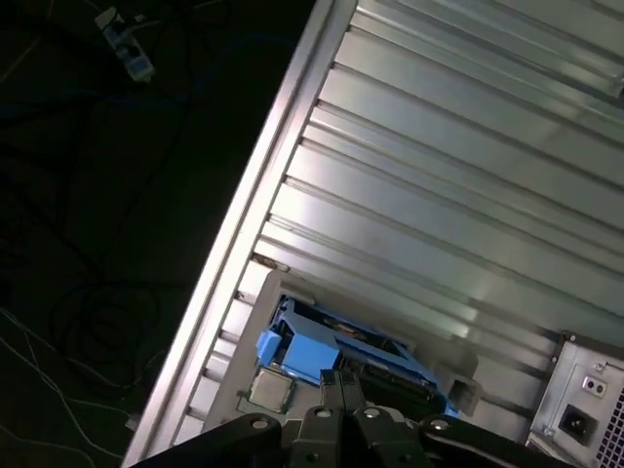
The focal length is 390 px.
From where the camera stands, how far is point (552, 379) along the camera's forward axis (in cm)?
36.1

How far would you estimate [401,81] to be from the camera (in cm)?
37.0

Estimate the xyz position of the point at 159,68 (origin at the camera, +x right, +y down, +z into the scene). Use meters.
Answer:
(-0.471, -0.525, 1.179)

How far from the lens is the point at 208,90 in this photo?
1188mm

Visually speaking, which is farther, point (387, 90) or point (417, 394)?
point (387, 90)

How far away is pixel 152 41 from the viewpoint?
46.35 inches

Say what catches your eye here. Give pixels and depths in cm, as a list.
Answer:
- disk (328, 353): 20.8 cm
- floor (98, 244): 116.7 cm
- table (439, 194): 37.0 cm

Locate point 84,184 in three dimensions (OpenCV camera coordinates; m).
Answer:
(-0.692, -0.165, 1.162)

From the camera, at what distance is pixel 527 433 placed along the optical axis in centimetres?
36.3

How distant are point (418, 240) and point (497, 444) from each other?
0.28 m

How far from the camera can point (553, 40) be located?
0.38 metres

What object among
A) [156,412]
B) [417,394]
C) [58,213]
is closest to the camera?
[417,394]

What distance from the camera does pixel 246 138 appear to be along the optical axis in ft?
3.91

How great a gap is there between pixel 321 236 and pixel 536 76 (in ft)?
0.86

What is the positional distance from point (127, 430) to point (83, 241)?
59.7cm

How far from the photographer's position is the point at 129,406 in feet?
3.86

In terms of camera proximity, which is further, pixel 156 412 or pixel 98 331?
pixel 98 331

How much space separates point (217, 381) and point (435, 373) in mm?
202
